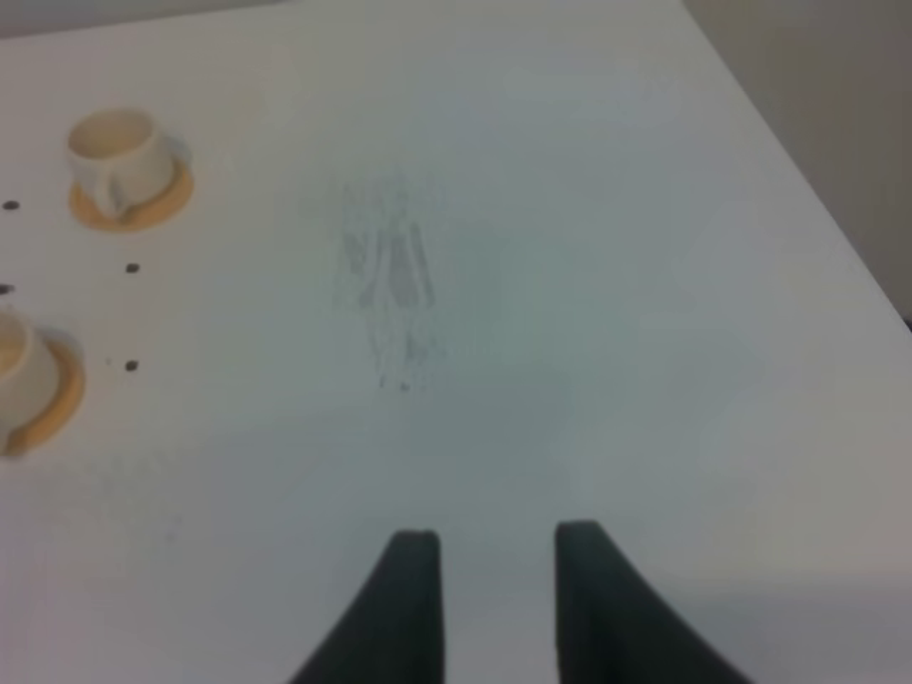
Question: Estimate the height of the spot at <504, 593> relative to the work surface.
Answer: About 0.0 cm

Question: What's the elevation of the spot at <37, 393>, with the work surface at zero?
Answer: About 1.9 cm

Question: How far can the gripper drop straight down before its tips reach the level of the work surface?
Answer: About 18.8 cm

